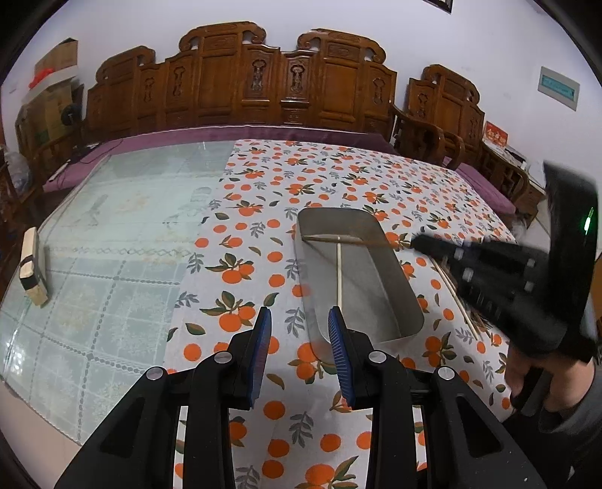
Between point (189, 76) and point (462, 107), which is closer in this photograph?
point (189, 76)

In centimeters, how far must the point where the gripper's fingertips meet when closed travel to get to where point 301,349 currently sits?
13.1

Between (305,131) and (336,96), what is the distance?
1.014 feet

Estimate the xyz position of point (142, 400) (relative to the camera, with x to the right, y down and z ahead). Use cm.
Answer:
(-5.2, 4.7, 5.1)

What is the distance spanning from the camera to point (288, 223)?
385mm

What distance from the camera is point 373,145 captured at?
1072mm

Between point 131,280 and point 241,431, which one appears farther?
point 131,280

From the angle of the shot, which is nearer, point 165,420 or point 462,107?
point 165,420

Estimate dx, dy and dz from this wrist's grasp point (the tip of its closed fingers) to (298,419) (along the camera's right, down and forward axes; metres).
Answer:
(-0.001, 0.127, 0.057)

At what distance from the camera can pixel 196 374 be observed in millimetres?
69

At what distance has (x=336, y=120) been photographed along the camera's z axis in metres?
1.162

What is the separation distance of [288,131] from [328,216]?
3.039 ft

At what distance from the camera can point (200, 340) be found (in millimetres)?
232

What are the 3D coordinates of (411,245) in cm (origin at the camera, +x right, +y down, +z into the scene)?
(10.0, -0.9, 19.0)

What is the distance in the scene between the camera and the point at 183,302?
0.853 ft

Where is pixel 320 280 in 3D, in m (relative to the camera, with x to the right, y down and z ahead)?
(0.027, 0.033, 0.310)

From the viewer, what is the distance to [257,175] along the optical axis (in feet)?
1.597

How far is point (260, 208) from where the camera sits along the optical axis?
40.3 cm

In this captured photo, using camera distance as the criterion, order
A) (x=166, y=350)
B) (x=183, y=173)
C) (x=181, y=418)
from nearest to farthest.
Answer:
(x=181, y=418) → (x=166, y=350) → (x=183, y=173)

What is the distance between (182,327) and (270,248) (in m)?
0.169

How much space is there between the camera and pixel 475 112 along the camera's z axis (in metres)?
1.072

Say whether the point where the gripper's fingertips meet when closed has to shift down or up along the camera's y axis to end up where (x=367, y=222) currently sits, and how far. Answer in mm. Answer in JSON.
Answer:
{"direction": "up", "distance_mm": 87}

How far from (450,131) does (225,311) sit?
173.0 centimetres

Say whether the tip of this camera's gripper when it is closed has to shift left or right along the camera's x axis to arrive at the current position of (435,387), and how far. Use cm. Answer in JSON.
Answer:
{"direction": "right", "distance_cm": 4.5}

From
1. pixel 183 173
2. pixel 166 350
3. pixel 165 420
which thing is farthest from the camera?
pixel 183 173

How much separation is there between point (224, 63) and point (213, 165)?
0.978m

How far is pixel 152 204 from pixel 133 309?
0.807 ft
